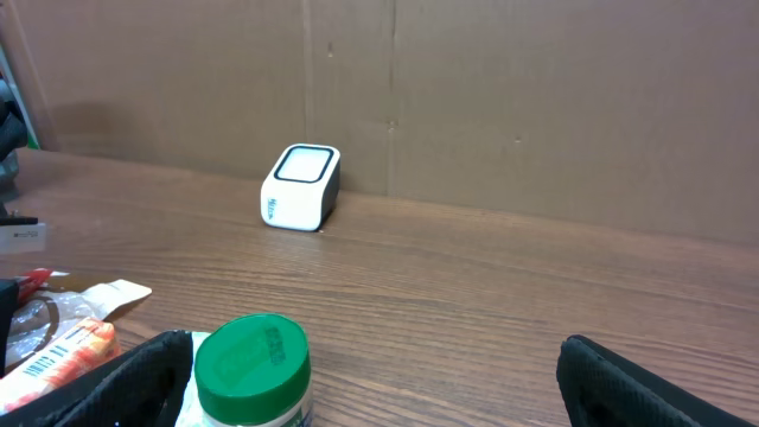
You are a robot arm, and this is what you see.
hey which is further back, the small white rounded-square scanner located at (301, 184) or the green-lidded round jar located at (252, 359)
the small white rounded-square scanner
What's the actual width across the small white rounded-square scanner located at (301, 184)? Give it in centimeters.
around 10.5 centimeters
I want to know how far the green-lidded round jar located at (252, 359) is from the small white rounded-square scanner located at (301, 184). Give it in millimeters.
around 327 millimeters
